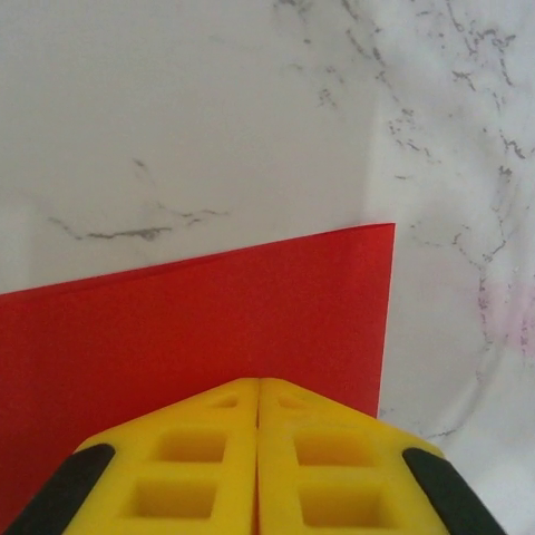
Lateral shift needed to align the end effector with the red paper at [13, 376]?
3.6 cm left.
